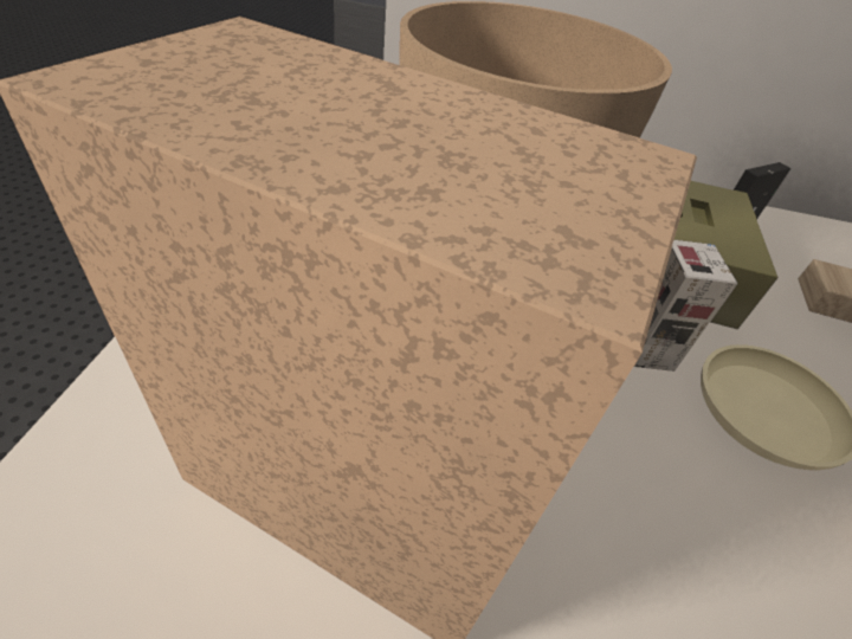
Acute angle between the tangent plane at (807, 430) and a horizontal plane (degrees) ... 0
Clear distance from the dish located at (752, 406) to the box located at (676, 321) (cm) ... 1.2
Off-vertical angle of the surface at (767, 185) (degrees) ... 0
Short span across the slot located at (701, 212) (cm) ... 1.6
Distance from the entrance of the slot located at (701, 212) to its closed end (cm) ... 0.7
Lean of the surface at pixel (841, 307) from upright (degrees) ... 0
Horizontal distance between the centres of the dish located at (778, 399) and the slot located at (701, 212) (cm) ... 16.0
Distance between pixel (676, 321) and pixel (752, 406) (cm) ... 8.1
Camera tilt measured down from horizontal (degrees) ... 44
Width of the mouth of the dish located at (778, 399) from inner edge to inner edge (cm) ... 8.9
